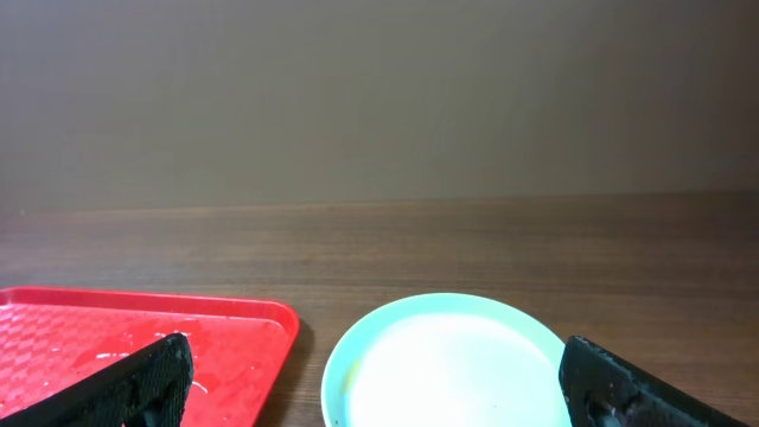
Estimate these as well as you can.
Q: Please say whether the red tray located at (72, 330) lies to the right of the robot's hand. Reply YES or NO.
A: NO.
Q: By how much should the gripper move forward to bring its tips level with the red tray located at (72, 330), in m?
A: 0.232
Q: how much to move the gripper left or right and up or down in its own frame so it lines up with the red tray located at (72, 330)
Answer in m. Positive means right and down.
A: (-0.314, 0.202)
